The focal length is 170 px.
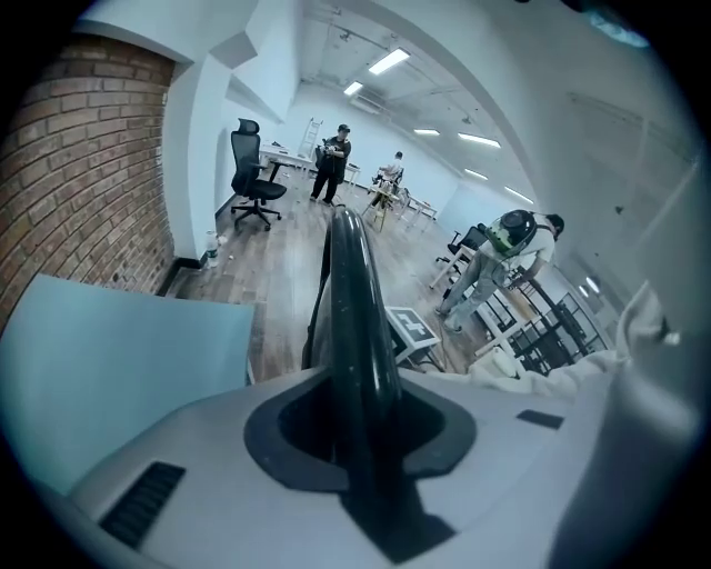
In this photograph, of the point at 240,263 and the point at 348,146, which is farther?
the point at 348,146

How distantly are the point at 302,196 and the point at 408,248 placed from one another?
8.097 ft

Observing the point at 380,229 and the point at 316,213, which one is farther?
the point at 380,229

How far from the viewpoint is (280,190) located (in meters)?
1.797

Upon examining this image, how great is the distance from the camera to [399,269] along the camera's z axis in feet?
7.999

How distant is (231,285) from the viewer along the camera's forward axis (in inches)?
45.58

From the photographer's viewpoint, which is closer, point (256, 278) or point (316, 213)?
point (256, 278)

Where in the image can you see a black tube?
(352, 321)

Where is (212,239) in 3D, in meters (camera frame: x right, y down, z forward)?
(-1.128, -0.348, 1.085)

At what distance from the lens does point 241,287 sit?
1.187 metres

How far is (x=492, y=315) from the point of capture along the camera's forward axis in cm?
234.1

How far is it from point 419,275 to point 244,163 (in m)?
2.821

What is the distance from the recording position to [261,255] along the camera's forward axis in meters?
1.530

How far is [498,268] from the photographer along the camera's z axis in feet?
4.610

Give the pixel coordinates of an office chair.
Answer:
[253,179]

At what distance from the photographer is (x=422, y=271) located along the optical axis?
2.731 metres

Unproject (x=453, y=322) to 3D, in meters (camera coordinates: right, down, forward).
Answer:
(1.201, 0.481, 1.809)

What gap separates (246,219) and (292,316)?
1572 millimetres

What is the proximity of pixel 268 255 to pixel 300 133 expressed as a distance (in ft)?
18.717
